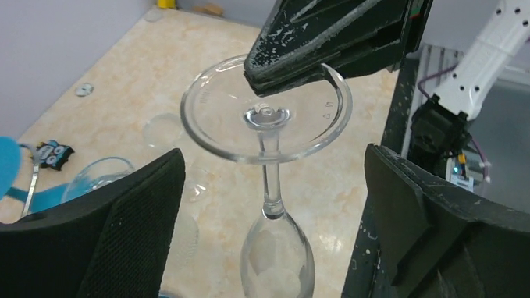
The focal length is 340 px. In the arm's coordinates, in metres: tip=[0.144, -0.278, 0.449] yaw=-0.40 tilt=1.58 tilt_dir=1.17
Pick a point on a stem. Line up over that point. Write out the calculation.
Stem: pixel (269, 137)
Where the gripper would land: (278, 154)
Gap right in the image ≈ -0.002 m
Gap up in the image ≈ -0.005 m (measured in the arm's xy plane; from this camera angle, the point appears above the landing spot)
Image right, in the arm's axes = (cos(yaw), sin(yaw)) = (cos(-0.40), sin(-0.40)) = (0.921, -0.389)
Image up, in the arm's axes = (-sin(yaw), cos(yaw)) = (0.389, 0.921)
Move = gap right × image right + gap up × image up = -0.002 × (0.921, -0.389) + (-0.005) × (0.389, 0.921) = (-0.004, -0.004) m
Goal = tip + move = (0.144, -0.278) + (-0.004, -0.004) = (0.140, -0.282) m
Distance to move = √((-0.004)² + (-0.004)²) = 0.006 m
Lined up before moving (within 0.02 m)? 0.006 < 0.02, so yes
